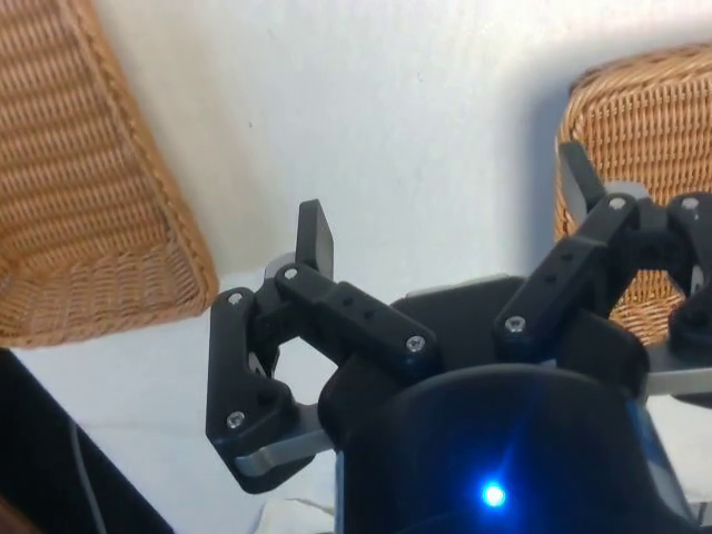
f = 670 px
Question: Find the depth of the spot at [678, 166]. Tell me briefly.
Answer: In this image, the depth of the spot at [678, 166] is roughly 52.8 centimeters.

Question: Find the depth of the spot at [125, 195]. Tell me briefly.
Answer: In this image, the depth of the spot at [125, 195] is roughly 51.3 centimeters.

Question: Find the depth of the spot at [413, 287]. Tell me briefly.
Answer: In this image, the depth of the spot at [413, 287] is roughly 61.8 centimeters.

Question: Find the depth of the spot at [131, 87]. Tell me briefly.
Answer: In this image, the depth of the spot at [131, 87] is roughly 46.8 centimeters.

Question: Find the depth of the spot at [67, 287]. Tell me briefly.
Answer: In this image, the depth of the spot at [67, 287] is roughly 55.3 centimeters.

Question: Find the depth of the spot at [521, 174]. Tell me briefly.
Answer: In this image, the depth of the spot at [521, 174] is roughly 54.1 centimeters.

